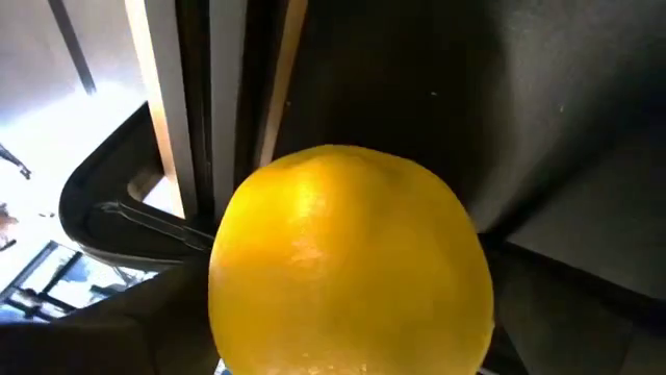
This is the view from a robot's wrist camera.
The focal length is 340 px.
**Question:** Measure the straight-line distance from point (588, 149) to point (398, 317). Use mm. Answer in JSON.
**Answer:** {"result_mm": 53}

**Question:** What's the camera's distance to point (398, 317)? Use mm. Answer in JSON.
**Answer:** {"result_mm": 62}

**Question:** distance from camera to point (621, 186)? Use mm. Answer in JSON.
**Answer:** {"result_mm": 74}

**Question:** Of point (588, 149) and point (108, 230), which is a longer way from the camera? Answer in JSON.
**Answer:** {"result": "point (108, 230)"}

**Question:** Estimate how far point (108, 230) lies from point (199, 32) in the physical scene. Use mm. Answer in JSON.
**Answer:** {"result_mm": 84}

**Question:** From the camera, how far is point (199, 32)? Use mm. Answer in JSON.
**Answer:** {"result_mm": 66}

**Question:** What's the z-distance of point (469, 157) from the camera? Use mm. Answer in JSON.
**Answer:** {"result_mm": 82}

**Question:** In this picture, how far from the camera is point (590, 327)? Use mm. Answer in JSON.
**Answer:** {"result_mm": 66}

